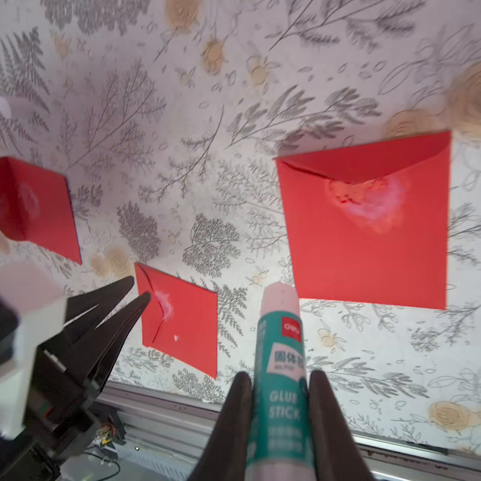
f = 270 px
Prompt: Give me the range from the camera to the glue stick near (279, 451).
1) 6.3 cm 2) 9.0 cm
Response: 1) 6.3 cm

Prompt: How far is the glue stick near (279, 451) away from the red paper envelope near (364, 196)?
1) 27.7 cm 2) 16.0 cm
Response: 2) 16.0 cm

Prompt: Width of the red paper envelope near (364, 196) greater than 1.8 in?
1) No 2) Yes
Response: 2) Yes

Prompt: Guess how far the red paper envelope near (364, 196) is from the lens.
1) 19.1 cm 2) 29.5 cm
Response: 1) 19.1 cm

